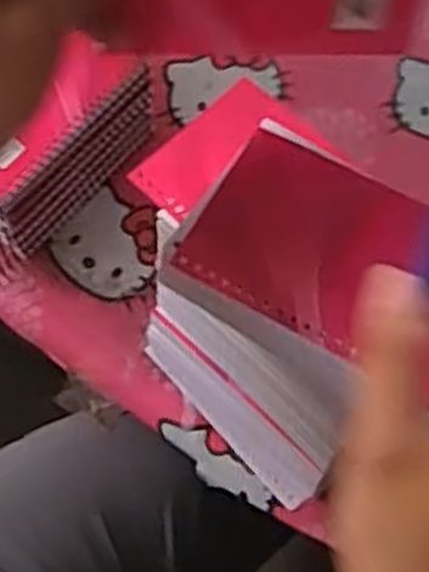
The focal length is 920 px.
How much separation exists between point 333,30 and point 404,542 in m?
0.220

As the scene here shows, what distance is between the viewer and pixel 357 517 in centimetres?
27.2

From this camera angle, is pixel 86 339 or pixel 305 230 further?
pixel 86 339

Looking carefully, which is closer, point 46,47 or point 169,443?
point 46,47

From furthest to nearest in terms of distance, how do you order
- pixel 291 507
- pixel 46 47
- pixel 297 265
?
pixel 291 507 > pixel 297 265 > pixel 46 47

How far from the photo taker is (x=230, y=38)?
392 millimetres

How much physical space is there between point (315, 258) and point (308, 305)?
0.022 meters

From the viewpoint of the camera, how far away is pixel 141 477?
1.875ft

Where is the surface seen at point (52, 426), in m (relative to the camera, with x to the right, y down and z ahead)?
(-0.110, 0.096, 0.624)

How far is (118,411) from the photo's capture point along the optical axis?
0.611 meters

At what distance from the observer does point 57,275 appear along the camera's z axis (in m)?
0.599

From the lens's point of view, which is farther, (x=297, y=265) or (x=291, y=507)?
(x=291, y=507)

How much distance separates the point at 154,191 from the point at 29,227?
177mm

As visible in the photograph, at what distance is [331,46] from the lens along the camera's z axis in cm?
40.2

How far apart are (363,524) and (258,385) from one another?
223mm

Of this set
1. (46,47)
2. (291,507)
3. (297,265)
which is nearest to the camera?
(46,47)

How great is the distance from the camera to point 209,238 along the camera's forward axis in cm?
38.9

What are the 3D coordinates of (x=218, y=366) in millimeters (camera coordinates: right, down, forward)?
(2, 45, 516)

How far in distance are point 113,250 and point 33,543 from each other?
0.631ft

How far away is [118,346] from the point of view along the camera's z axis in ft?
1.891

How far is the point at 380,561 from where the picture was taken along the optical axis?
27.2cm

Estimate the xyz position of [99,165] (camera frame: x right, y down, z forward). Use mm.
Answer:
(-75, -78, 600)

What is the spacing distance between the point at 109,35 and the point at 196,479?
12.28 inches
